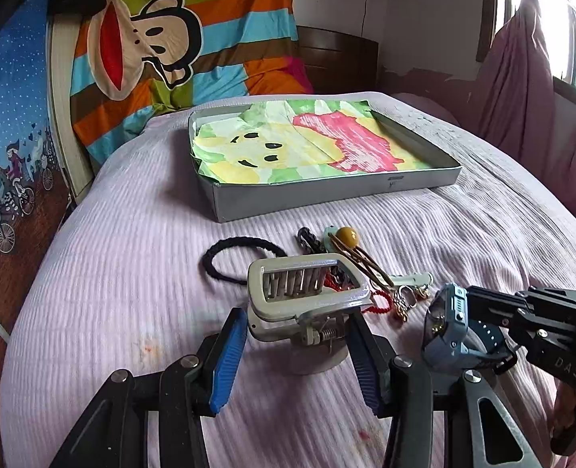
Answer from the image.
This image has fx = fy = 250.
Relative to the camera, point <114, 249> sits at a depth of 5.4 inches.
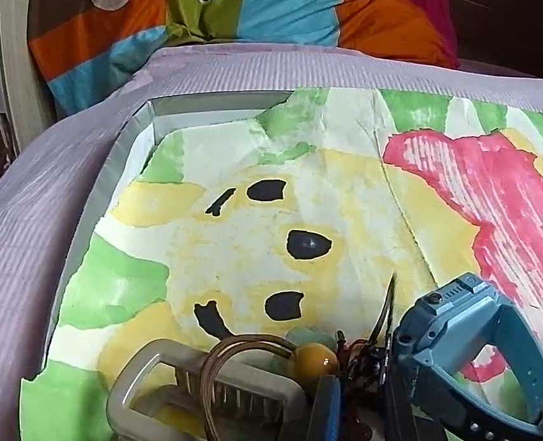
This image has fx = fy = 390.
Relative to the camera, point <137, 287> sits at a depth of 6.8 inches.
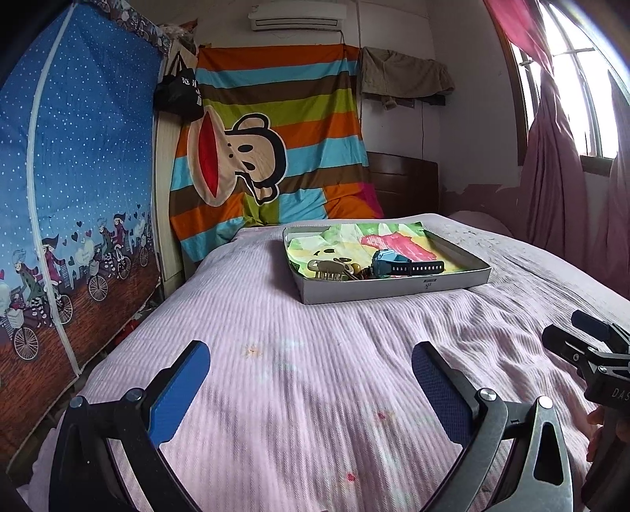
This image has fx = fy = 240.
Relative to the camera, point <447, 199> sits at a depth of 65.6 inches.
